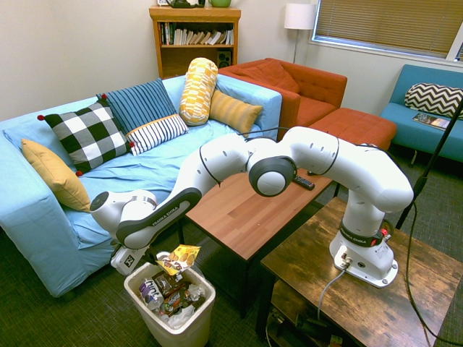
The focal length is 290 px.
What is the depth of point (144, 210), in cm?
78.8
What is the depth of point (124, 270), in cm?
88.5
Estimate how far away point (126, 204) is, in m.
0.811
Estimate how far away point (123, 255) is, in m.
0.879
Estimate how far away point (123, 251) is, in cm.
88.4
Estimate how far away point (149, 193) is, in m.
0.848
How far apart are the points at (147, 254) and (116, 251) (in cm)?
13.1
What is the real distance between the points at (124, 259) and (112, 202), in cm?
20.1
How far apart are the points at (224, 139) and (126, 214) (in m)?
0.336
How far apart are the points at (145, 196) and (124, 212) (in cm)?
7.5
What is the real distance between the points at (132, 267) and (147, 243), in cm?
20.2
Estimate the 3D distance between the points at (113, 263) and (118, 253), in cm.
3.2
